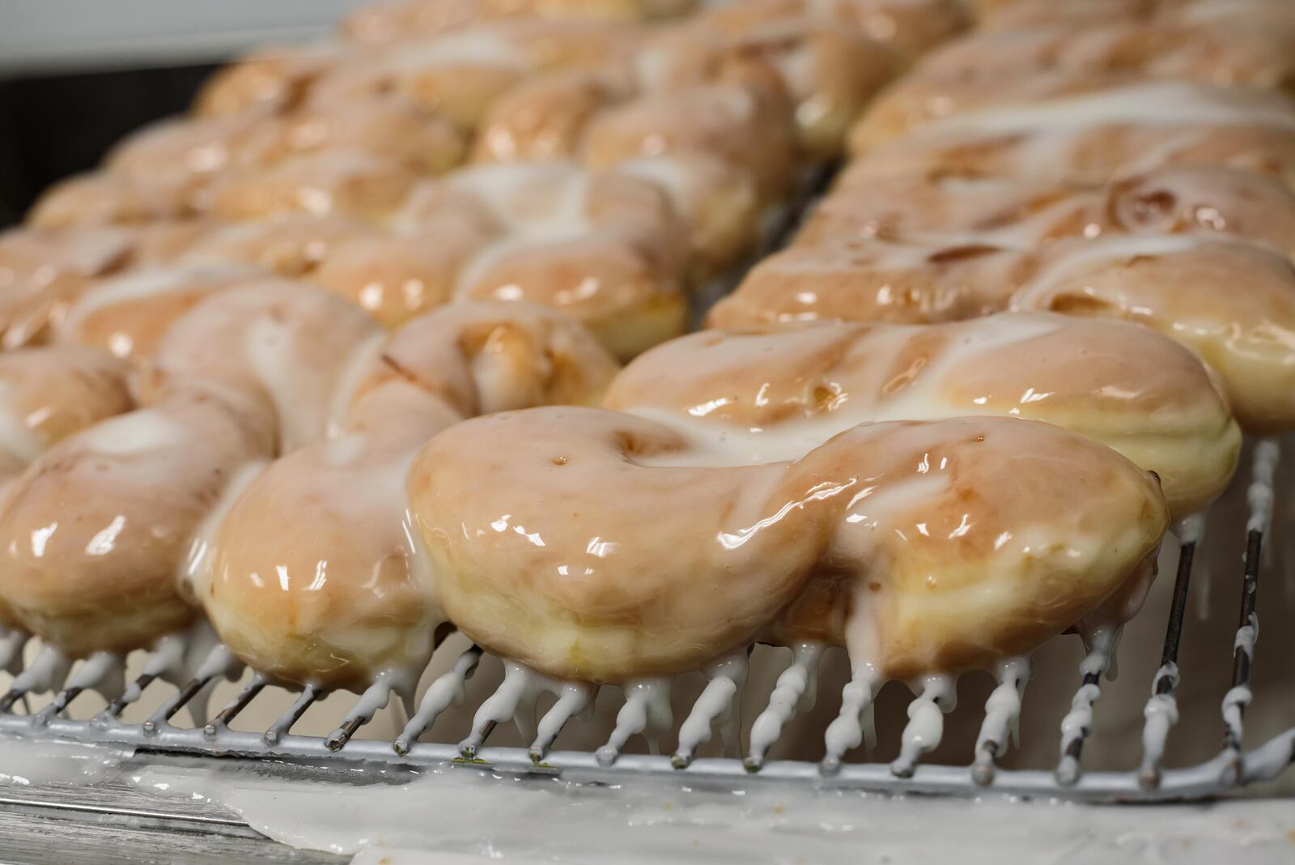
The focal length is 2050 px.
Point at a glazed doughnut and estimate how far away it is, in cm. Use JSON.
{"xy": [777, 538], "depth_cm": 31.8}
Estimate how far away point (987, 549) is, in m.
0.310
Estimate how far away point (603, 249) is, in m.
0.438
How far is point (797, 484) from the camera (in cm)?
32.2
